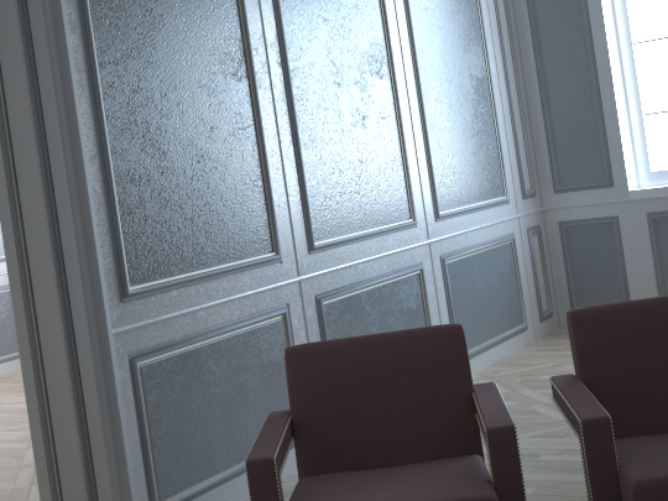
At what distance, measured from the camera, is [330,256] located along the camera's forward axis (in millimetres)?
4262

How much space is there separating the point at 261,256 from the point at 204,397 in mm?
563

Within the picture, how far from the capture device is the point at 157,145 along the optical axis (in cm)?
349

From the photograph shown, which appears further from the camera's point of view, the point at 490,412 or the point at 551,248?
the point at 551,248

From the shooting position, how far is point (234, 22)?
386 cm

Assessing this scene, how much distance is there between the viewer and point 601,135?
5776mm

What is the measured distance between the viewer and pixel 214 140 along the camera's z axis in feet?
12.2

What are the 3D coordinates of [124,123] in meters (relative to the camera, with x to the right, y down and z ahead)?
(-0.65, -0.39, 3.37)

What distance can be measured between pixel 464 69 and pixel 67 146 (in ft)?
8.79

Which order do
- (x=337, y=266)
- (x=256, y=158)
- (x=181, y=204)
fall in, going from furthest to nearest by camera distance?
1. (x=337, y=266)
2. (x=256, y=158)
3. (x=181, y=204)

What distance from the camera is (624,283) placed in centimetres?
583

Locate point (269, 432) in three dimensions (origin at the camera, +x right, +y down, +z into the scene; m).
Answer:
(-0.15, 0.42, 2.57)

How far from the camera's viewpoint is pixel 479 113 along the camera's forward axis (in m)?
5.47

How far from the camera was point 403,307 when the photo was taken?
4691mm

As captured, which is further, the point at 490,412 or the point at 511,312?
the point at 511,312

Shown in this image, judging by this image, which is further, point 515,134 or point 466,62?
point 515,134

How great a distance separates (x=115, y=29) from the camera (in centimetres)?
336

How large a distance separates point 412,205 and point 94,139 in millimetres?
1879

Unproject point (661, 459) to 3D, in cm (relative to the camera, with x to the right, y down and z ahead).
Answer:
(67, 43, 228)

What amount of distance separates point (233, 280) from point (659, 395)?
161cm

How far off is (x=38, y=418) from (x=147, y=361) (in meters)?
0.37

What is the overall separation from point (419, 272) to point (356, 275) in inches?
20.0

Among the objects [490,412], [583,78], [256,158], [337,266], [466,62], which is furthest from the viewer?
[583,78]
